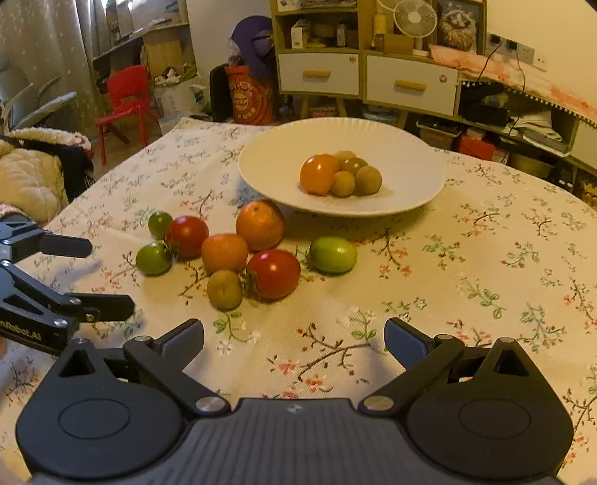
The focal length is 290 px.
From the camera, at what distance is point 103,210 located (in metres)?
0.324

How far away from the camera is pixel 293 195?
25.5 centimetres

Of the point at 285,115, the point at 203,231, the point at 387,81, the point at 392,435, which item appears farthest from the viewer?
the point at 285,115

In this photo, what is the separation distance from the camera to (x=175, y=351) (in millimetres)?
95

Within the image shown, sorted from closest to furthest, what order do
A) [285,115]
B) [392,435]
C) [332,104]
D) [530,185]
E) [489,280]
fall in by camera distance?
[392,435] → [489,280] → [530,185] → [332,104] → [285,115]

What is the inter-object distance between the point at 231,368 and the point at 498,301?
19.9 centimetres

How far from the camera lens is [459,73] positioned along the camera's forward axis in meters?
0.795

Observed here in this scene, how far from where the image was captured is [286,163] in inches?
12.41

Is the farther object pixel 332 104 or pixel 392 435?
pixel 332 104

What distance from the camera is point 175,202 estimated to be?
0.312m

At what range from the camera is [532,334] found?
14.7 centimetres

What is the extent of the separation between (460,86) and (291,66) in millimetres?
701

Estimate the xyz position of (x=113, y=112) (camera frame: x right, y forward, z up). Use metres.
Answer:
(-1.093, 1.313, 0.791)

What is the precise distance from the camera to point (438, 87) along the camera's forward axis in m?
0.877

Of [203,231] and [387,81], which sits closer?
[203,231]

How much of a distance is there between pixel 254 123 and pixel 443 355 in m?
1.515

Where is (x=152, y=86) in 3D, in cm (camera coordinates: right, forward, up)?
(-85.5, 135.1, 93.8)

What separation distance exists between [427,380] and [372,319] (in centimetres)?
12.1

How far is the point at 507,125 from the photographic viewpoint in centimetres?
81.6

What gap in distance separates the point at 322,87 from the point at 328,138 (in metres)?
0.926

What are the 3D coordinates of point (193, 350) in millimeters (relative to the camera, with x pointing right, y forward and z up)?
(-45, 110, -46)

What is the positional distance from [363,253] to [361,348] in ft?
0.275

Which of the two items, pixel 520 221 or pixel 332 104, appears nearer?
pixel 520 221
